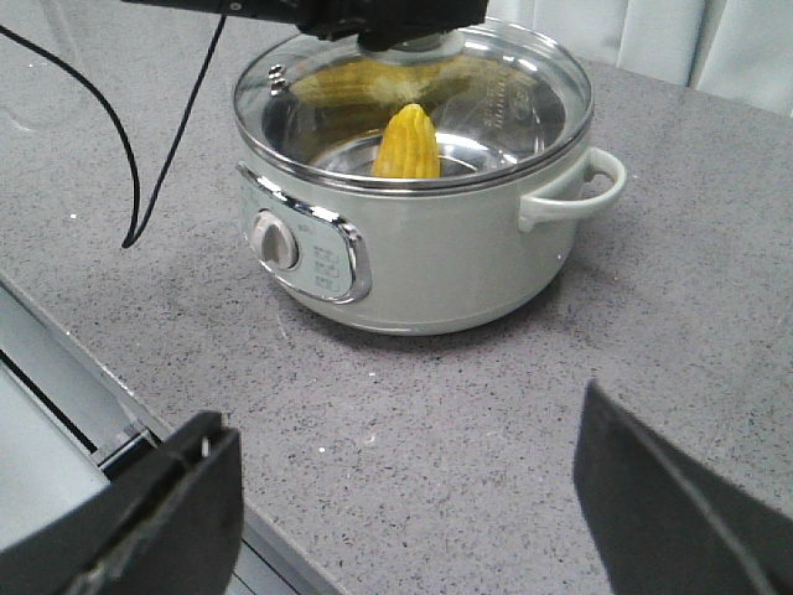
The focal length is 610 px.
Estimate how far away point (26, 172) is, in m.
0.60
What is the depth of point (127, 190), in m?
0.57
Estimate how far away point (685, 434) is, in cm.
37.0
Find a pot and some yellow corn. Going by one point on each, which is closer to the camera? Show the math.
Pot: pixel (384, 254), depth ≈ 35.4 cm
Yellow corn: pixel (409, 148), depth ≈ 43.6 cm
Compare the depths: 35.4 < 43.6
Closer to the camera: pot
